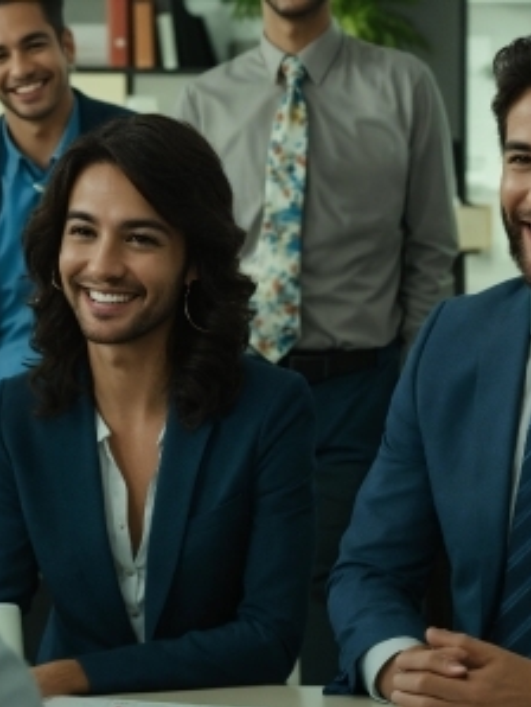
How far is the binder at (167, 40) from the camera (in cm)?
779.3
